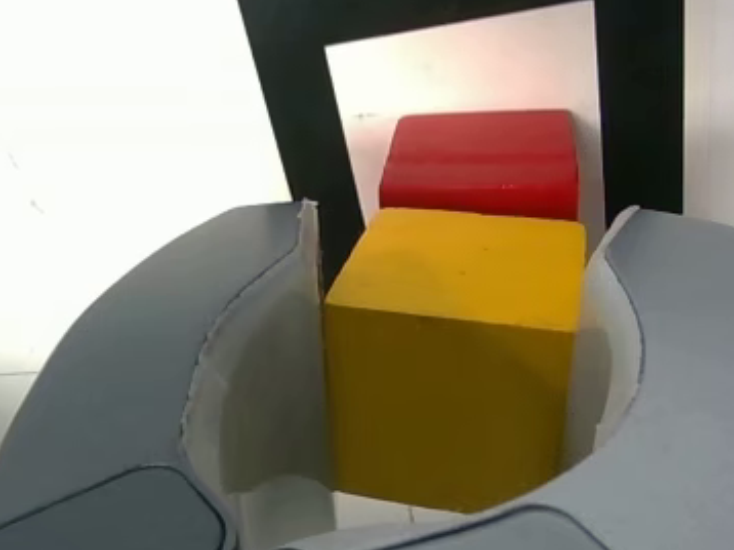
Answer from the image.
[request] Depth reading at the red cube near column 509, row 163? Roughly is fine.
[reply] 16 cm
